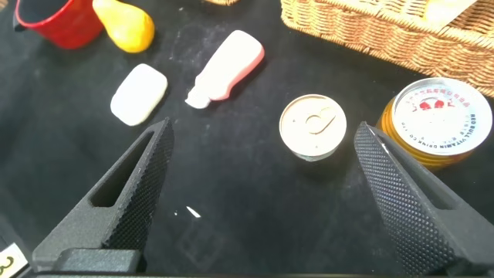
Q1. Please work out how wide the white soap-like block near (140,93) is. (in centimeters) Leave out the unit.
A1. 8.9

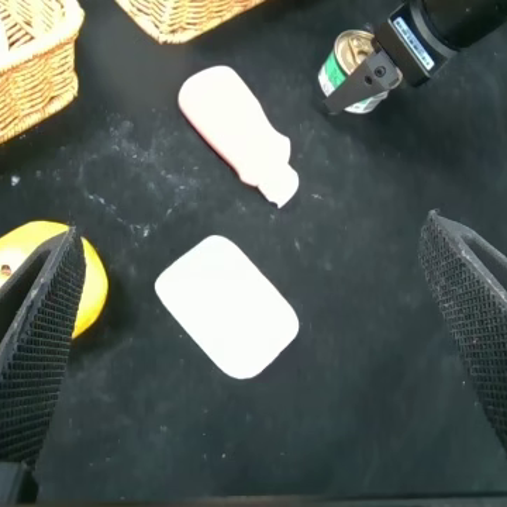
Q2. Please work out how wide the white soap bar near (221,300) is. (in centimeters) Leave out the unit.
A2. 8.7

